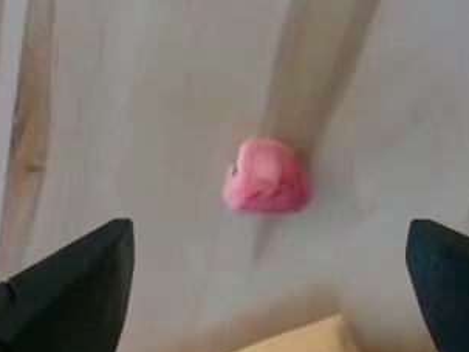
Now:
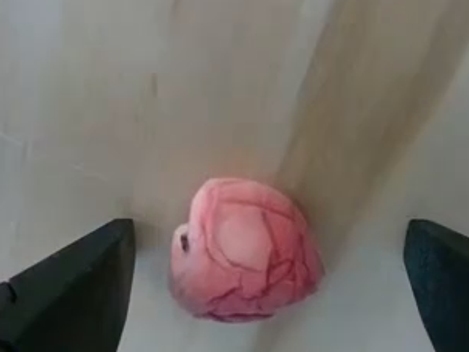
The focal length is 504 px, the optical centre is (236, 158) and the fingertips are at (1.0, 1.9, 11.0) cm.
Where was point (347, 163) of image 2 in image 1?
[303, 122]
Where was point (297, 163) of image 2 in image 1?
[273, 120]
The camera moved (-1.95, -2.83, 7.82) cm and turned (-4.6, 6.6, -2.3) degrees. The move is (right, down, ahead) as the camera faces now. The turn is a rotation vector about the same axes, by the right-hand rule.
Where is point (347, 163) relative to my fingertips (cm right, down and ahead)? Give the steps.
Same point in image 1: (303, 122)
Lens distortion: small
Without the rotation = (303, 122) rotated by (4.6, -6.6, 2.3) degrees = (247, 83)
Disparity in x = 247 - 347 = -100 px
Pixels from centre = 247 - 236 = 11 px
Depth = (focal length * move right - pixels from centre * move ahead) / disparity = (504 * (-1.95) - 11 * 7.82) / (-100) = (-982.8 - 86.02) / (-100) = -1068.82 / (-100) = 10.7 cm
Right of the camera = (x - centre x) * depth / focal length = (347 - 236) * 10.7 / 504 = 2.4 cm
Down from the camera = (y - centre y) * depth / focal length = (163 - 158) * 10.7 / 504 = 0.1 cm
Offset = (right, down, depth) - fingertips = (2.4, 0.1, 10.7) - (1.0, 1.9, 11.0) = (1.4, -1.8, -0.3) cm
Between the fingers? maybe
